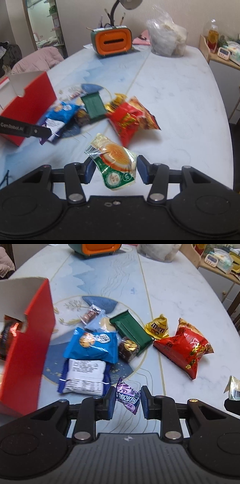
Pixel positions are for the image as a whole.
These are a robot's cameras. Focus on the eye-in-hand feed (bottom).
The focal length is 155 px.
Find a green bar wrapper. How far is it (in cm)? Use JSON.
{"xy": [131, 331], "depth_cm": 29.7}
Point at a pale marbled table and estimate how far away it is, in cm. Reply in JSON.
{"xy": [191, 298], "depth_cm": 46.2}
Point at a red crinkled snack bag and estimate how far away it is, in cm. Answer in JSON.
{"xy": [185, 347], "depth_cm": 26.1}
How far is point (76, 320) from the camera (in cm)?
31.4
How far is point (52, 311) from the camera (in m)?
0.266
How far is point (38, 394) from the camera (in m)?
0.209
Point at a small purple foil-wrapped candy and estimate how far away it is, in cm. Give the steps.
Pixel: (128, 397)
Edge pixels: (116, 387), (138, 406)
Size in pixels = sqrt((138 - 116)^2 + (406 - 387)^2) = 29 px
True size ≈ 2.8 cm
Depth = focal length * true size / size in pixels = 155 * 2.8 / 29 = 15.0 cm
